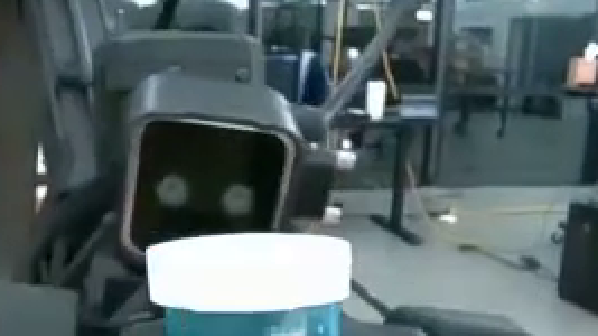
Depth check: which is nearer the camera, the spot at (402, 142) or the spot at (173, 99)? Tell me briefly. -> It looks like the spot at (173, 99) is nearer.
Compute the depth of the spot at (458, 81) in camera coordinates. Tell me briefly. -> Approximately 17.4 feet.
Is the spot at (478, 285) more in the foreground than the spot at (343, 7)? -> yes
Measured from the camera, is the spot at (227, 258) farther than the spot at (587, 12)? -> no
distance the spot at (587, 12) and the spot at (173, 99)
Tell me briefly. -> It comes to 18.6 feet.
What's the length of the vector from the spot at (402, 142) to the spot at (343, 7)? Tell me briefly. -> Best guess: 3.2 feet.
